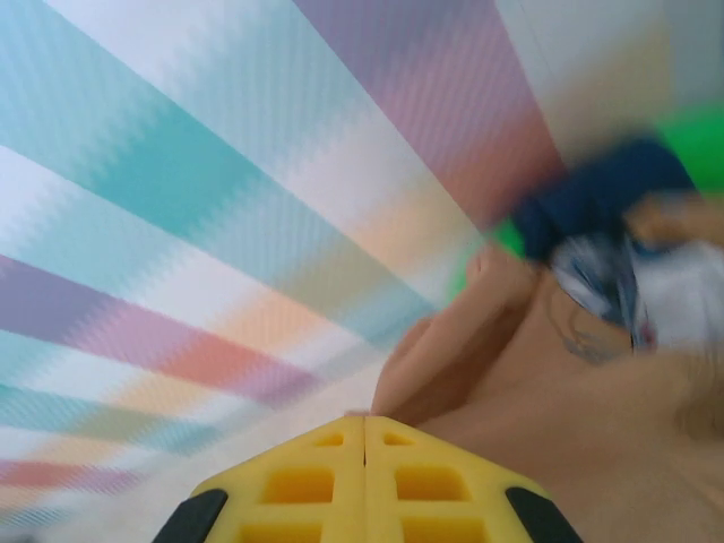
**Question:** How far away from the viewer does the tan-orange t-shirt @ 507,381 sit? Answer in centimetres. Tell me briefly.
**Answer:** Somewhere near 22.3 centimetres.

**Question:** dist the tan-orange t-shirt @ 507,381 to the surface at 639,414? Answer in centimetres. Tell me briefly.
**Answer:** About 5.7 centimetres.

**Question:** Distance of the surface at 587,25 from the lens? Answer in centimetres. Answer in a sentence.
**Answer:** It's about 27.6 centimetres away.

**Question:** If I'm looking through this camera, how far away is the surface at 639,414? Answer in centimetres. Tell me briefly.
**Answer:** Estimated at 19.4 centimetres.

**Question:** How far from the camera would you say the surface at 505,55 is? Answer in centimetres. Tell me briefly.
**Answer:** About 28.0 centimetres.

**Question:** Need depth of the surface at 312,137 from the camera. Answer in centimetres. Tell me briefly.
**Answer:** Roughly 29.3 centimetres from the viewpoint.

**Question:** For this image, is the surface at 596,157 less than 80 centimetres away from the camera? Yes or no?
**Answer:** Yes.

